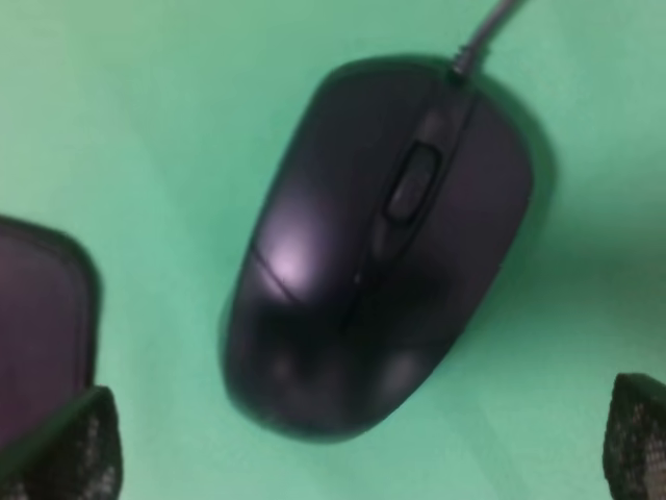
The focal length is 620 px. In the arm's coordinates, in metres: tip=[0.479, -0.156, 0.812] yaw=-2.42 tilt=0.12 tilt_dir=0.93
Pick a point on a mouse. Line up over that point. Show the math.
Mouse: pixel (396, 203)
Where the gripper would land: (365, 328)
Error right in the picture ≈ 0.006 m
Error up in the picture ≈ 0.029 m
Picture right, in the arm's axes = (cos(yaw), sin(yaw)) = (cos(-2.42), sin(-2.42)) = (-0.751, -0.661)
Picture up, in the arm's axes = (-sin(yaw), cos(yaw)) = (0.661, -0.751)
Move = error right · picture right + error up · picture up = 0.006 · (-0.751, -0.661) + 0.029 · (0.661, -0.751) = (0.015, -0.026) m
New position = tip + move = (0.479, -0.156) + (0.015, -0.026) = (0.494, -0.182) m
Distance to move = √(0.015² + (-0.026)²) = 0.030 m
Lined up to begin with (within 0.02 m)? 0.030 ≥ 0.02, so no
